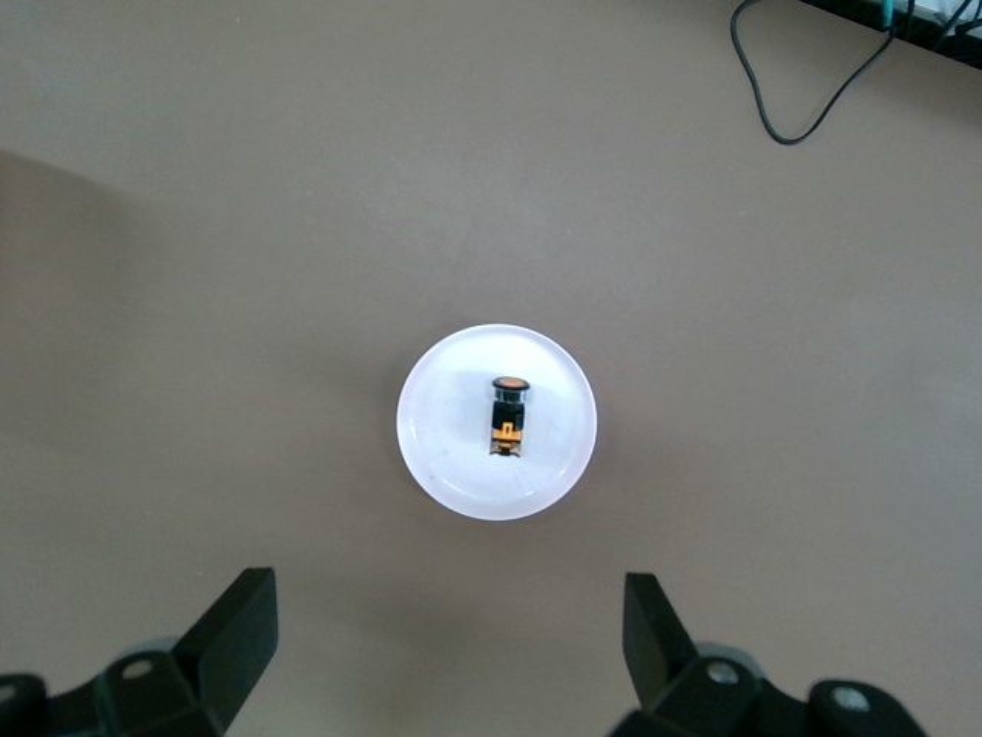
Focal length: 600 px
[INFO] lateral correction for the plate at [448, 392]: Left.
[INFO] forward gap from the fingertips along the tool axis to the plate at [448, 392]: 0.398m.
